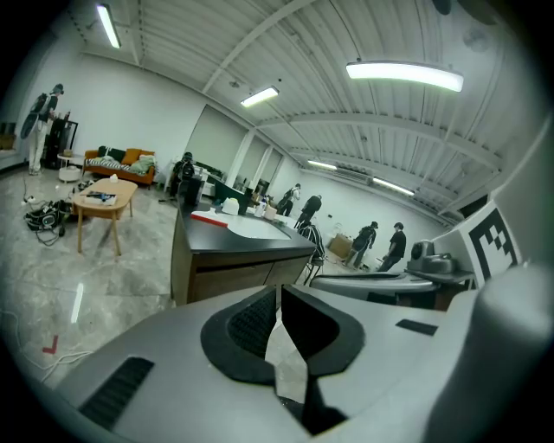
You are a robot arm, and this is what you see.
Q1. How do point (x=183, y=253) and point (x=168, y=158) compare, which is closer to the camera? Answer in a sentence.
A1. In the comparison between point (x=183, y=253) and point (x=168, y=158), the closer to the camera is point (x=183, y=253).

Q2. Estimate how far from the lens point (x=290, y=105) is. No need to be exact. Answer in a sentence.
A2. The distance from the camera to point (x=290, y=105) is 2.3 meters.

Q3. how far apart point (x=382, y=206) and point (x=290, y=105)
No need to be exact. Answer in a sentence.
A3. Between point (x=382, y=206) and point (x=290, y=105), the distance is 4.1 meters.

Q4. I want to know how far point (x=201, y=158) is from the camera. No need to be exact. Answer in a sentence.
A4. The estimated depth of point (x=201, y=158) from the camera is 3.3 meters.

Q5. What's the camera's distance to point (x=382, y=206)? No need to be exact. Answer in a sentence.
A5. From the lens, point (x=382, y=206) is about 3.7 meters away.

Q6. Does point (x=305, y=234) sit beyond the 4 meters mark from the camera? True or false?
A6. false

